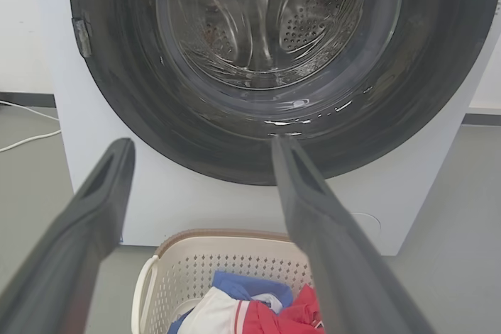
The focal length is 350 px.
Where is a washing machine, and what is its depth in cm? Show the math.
Pixel: (267, 6)
Edges: (52, 65), (484, 65)
Size in pixels = 484 - 52 = 432 px
Real size ≈ 59.4 cm
Distance = focal length · real size / size in pixels = 350 · 59.4 / 432 = 48.1 cm
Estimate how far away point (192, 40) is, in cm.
49.6
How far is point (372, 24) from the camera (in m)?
0.468
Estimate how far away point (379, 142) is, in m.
0.476
